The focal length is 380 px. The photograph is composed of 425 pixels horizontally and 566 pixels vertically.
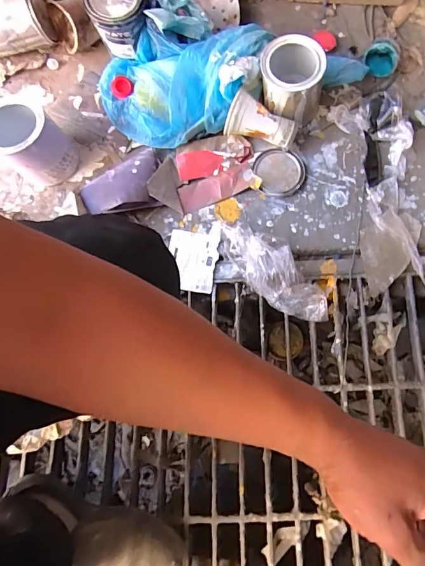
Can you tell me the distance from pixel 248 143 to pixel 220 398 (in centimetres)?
53.5

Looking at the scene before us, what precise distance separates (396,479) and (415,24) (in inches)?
32.60

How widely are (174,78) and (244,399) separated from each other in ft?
1.988

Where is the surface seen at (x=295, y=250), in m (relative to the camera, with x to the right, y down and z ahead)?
(0.151, -0.062, 0.662)

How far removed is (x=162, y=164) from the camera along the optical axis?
0.707m

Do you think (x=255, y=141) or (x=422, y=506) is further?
(x=255, y=141)

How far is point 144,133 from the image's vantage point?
0.696 m

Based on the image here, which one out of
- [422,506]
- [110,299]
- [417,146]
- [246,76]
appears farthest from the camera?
[417,146]

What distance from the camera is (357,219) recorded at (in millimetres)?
649

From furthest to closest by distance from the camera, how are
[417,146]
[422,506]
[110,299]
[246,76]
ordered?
[417,146]
[246,76]
[422,506]
[110,299]

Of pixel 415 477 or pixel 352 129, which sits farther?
pixel 352 129

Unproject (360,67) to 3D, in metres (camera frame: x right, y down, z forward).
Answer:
(0.284, -0.414, 0.641)

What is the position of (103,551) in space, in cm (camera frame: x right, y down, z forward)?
(-13.4, 34.0, 59.4)

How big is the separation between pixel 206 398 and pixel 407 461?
0.560 ft

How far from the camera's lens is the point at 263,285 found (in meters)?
0.642

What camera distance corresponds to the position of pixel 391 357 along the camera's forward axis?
632 millimetres

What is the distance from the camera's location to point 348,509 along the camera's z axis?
0.999 feet

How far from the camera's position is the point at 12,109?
24.96 inches

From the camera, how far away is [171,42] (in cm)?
65.6

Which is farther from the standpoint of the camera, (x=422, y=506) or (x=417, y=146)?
(x=417, y=146)

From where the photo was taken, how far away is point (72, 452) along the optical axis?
1.041m

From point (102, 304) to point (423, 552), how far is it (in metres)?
0.288

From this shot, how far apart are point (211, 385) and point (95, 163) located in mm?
587
